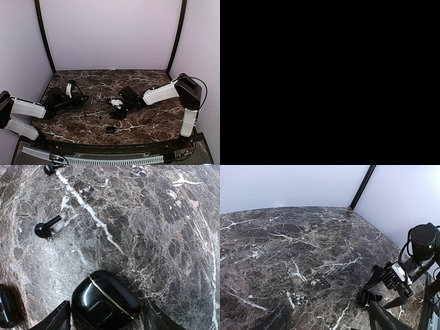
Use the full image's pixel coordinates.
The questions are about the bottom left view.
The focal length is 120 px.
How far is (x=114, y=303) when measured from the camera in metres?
0.081

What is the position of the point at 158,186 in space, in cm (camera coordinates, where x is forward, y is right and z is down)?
(12.3, 6.5, -7.6)

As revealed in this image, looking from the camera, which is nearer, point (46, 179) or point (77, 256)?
point (77, 256)

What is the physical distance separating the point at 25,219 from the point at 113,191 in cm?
11.4

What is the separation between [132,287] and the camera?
102 mm

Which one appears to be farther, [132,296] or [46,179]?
[46,179]

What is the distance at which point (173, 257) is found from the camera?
0.106 meters

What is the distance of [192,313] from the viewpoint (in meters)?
0.092

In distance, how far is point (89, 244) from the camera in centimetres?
11.2

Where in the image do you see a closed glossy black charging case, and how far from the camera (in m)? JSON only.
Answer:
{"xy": [104, 303], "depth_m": 0.081}

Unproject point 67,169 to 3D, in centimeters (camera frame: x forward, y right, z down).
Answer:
(13.4, -5.5, -10.9)

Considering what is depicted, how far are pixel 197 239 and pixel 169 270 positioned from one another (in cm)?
5.4

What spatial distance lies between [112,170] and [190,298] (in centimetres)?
17.8

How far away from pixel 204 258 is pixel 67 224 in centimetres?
15.9

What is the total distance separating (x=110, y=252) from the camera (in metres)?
0.109

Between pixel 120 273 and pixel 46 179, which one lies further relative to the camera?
pixel 46 179

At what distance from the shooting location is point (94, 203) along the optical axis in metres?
0.120

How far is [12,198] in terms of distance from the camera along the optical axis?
13.1 cm
